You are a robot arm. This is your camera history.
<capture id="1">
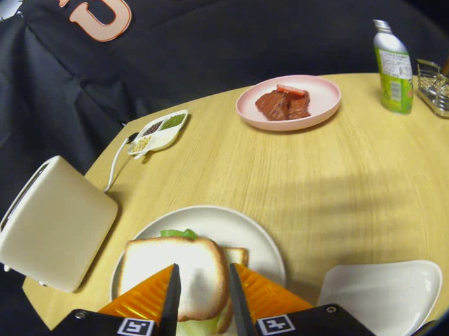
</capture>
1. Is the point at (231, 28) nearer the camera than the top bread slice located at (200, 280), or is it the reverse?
The top bread slice located at (200, 280).
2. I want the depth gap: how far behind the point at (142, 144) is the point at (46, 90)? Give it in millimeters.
182 mm.
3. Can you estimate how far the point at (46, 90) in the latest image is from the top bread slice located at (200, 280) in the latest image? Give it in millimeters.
1133 mm.
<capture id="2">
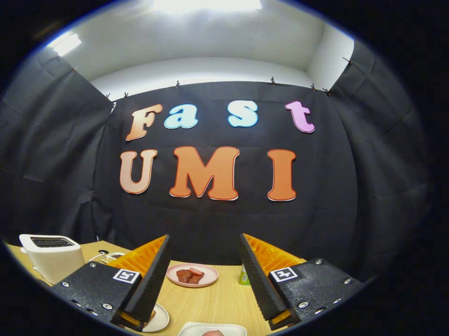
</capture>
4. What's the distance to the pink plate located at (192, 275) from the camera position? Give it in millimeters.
419 mm.
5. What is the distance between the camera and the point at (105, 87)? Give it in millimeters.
1460 mm.
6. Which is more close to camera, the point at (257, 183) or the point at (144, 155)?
The point at (257, 183).
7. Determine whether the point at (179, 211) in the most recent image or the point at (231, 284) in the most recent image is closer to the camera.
The point at (231, 284) in the most recent image.
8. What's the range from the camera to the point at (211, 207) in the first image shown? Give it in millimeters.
231 mm.
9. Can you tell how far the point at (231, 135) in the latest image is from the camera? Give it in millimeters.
872 mm.
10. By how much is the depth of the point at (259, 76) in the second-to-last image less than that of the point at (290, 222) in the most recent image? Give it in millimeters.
109 mm.
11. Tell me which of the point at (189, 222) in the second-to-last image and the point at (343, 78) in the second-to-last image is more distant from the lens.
The point at (343, 78) in the second-to-last image.
